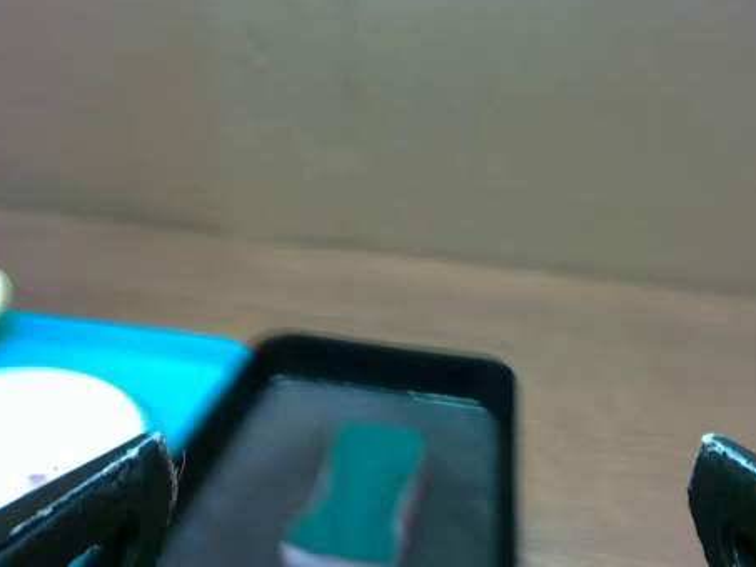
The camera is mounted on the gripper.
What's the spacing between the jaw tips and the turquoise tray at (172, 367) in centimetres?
37.4
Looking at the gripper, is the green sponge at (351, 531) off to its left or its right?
left
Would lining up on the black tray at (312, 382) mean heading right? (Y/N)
N
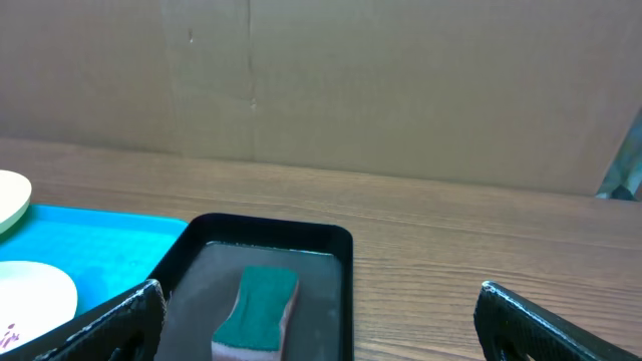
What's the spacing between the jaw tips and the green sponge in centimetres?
19.3
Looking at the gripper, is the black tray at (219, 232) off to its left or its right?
left
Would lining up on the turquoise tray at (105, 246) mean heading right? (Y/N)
N
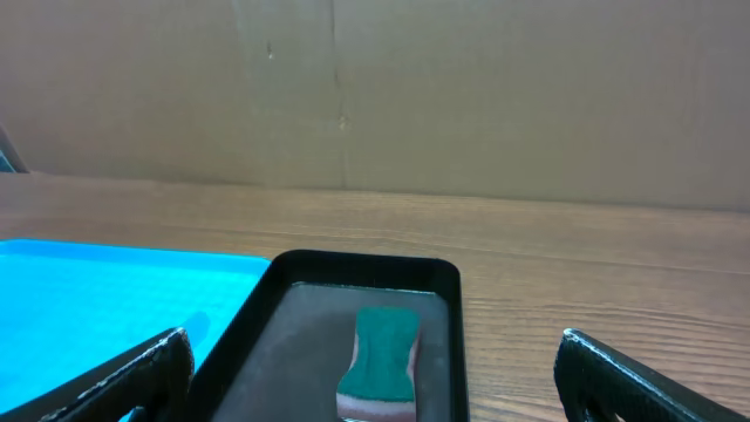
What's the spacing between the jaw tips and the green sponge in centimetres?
19.1
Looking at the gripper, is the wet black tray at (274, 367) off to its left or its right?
left
